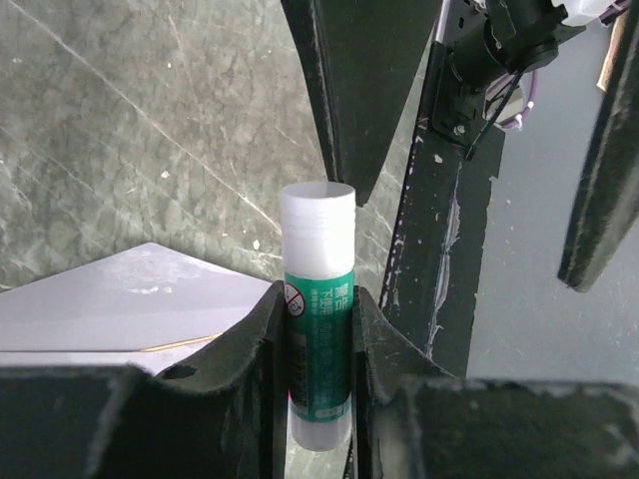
The glue stick near (319, 202) measures 0.017 m across.
The distance from the camera to the glue stick near (319, 202) is 0.102 m.
